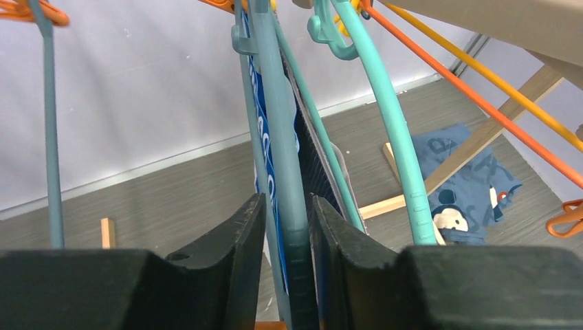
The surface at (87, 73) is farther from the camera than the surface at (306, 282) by 29.7 cm.
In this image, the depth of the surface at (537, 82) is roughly 32.7 cm.
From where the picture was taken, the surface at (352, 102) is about 74.6 cm away.
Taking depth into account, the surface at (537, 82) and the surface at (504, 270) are 40.1 cm apart.
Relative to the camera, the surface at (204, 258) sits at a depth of 7.1 cm.
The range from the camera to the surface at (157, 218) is 57.5 cm.
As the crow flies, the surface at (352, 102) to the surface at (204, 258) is 72.1 cm.
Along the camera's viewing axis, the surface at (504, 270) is 3.3 cm out.
